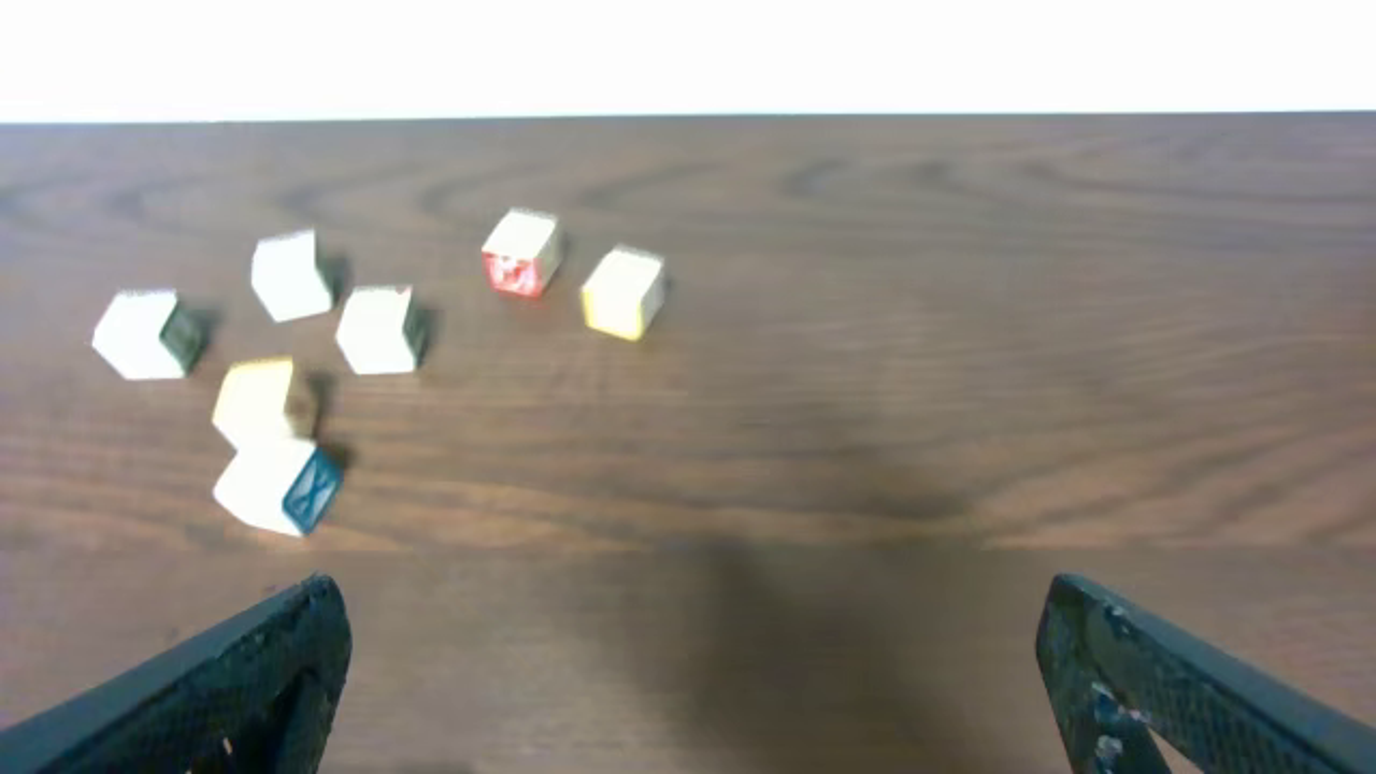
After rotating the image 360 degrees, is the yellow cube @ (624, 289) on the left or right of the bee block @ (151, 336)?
Right.

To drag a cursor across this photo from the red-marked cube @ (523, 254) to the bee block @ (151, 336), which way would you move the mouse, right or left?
Left.

